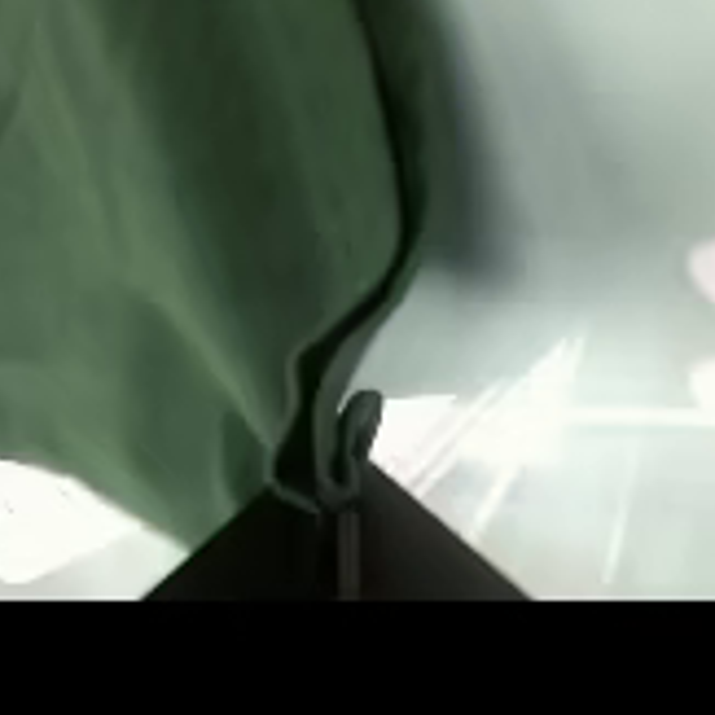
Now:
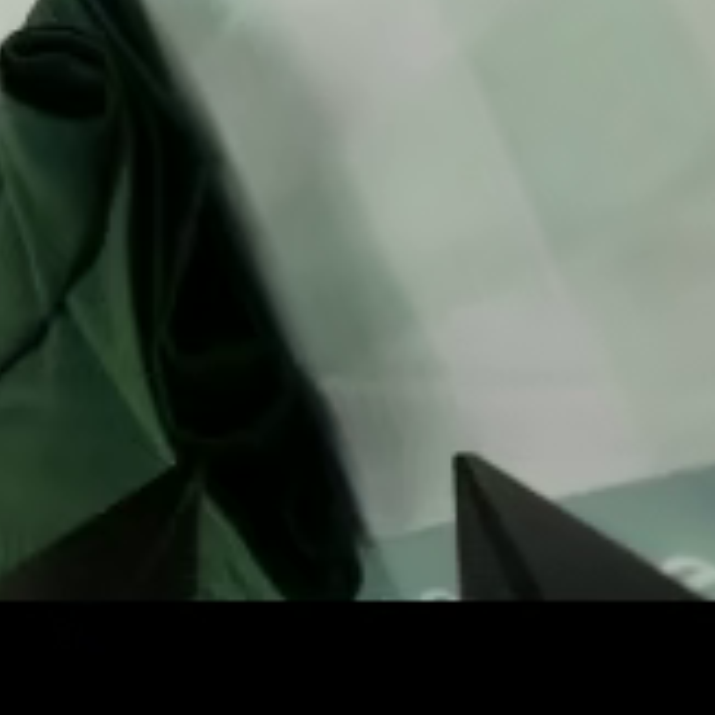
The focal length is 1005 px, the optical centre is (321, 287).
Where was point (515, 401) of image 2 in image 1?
out of view
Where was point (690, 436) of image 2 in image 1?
out of view
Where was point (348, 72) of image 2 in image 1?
out of view
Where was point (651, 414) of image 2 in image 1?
out of view
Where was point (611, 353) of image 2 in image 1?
out of view
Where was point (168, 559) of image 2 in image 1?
on the gripper
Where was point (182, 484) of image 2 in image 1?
on the gripper
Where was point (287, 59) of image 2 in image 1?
out of view
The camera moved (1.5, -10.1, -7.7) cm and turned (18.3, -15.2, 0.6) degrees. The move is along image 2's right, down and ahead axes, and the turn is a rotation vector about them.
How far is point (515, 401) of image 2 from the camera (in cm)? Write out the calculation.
Match in image 1: out of view, so can't triangulate
Estimated depth ≈ 20.2 cm
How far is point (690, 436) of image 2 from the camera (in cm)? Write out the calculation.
Match in image 1: out of view, so can't triangulate
Estimated depth ≈ 17.4 cm
